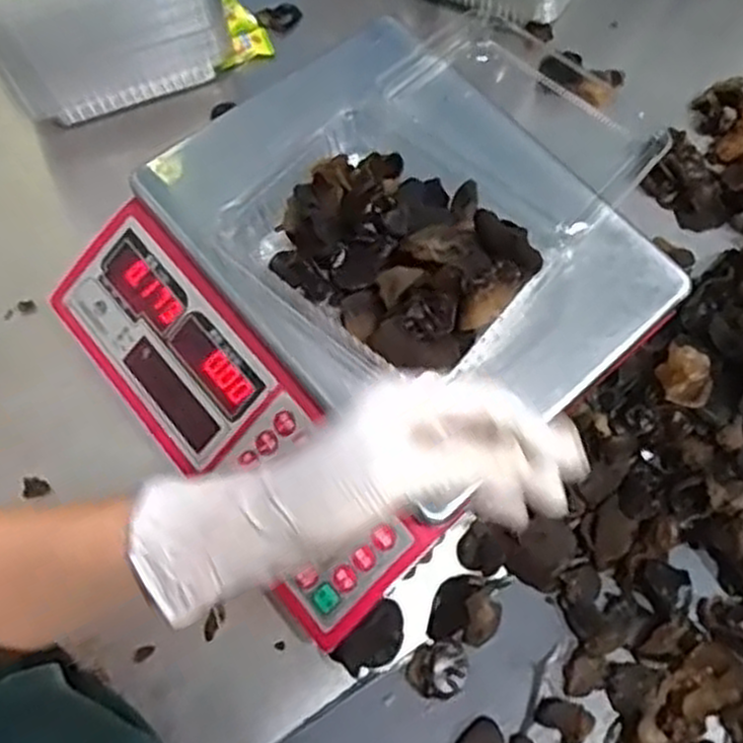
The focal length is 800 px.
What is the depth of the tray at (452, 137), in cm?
50.6
